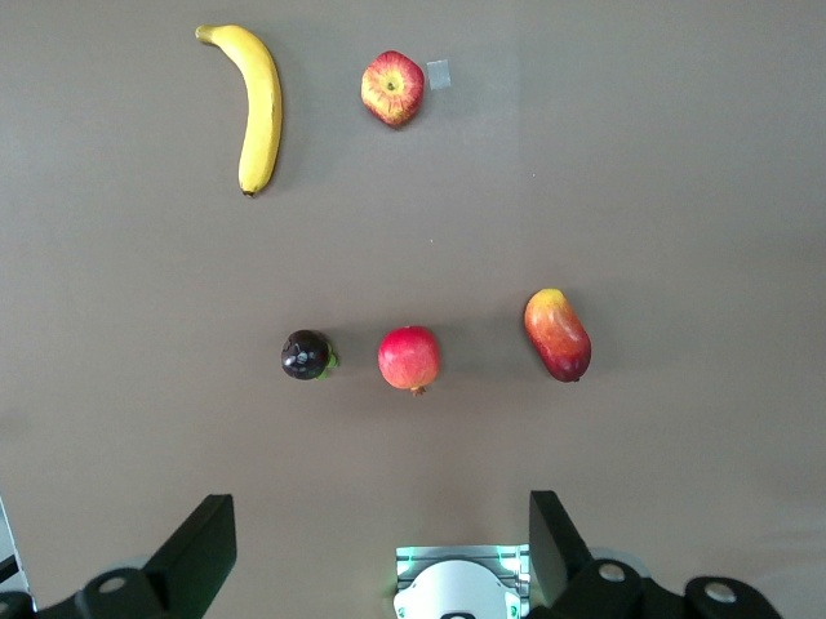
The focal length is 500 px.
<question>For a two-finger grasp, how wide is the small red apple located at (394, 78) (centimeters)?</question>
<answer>~6.9 centimeters</answer>
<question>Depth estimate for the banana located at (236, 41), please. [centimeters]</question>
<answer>~55.4 centimeters</answer>
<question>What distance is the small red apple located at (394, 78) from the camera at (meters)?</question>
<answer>~0.530 meters</answer>
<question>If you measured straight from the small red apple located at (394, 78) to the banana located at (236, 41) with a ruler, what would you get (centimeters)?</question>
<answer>~18.6 centimeters</answer>
